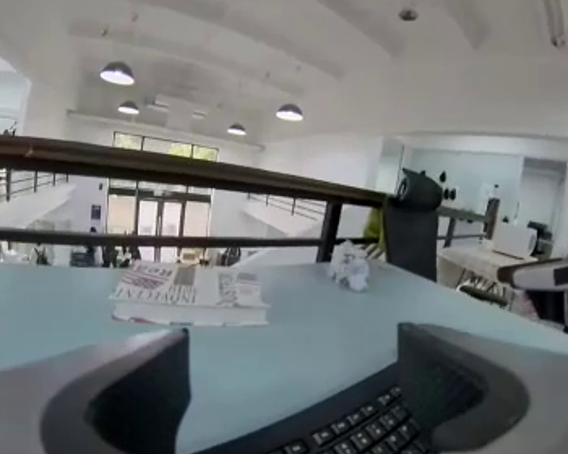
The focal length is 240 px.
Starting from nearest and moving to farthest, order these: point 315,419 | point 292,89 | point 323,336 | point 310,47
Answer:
1. point 315,419
2. point 323,336
3. point 310,47
4. point 292,89

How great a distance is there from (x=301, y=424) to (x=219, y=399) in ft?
0.34

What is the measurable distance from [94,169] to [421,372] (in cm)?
65.9

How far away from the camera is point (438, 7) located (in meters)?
2.01

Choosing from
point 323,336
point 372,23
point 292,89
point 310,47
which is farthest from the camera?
point 292,89

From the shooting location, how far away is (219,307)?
370mm

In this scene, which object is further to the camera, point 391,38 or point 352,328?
point 391,38

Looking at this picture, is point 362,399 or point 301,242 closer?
point 362,399

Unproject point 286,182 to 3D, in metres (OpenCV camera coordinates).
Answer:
(0.008, -0.142, 0.762)

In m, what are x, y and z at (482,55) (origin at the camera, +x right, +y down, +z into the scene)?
(2.902, -2.457, 2.452)

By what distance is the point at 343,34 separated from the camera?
10.102 feet

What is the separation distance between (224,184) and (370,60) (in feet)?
14.36

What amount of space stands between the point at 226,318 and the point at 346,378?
0.20m

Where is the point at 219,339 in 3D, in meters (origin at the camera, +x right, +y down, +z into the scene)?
(-0.094, 0.167, 0.341)

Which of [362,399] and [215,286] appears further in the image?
[215,286]

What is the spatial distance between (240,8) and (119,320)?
4.14 metres

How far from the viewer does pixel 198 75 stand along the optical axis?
4450mm

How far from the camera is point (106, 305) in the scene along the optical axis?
344 mm

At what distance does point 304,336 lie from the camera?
38.7 centimetres

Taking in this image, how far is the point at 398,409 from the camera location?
201 millimetres

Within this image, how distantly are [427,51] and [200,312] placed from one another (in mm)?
4459

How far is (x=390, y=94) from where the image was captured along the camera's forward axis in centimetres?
373.9

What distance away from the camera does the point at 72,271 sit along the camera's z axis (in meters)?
0.41
